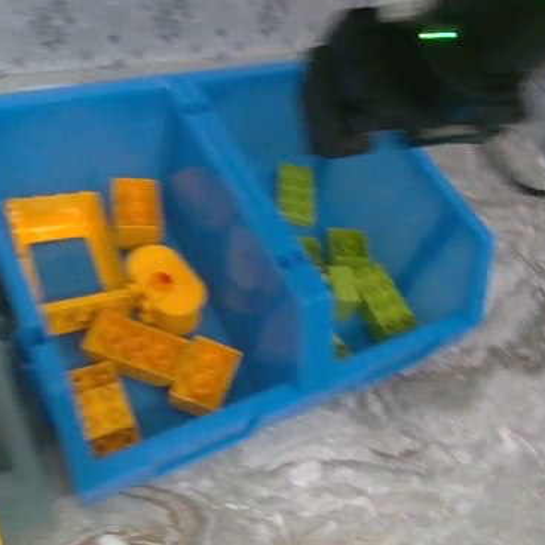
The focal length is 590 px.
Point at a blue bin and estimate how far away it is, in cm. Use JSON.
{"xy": [208, 134], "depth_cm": 38.2}
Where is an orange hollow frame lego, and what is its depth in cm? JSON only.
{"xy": [54, 217], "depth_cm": 42.6}
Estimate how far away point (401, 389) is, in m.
0.452
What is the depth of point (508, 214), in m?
0.600
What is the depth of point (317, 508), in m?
0.385
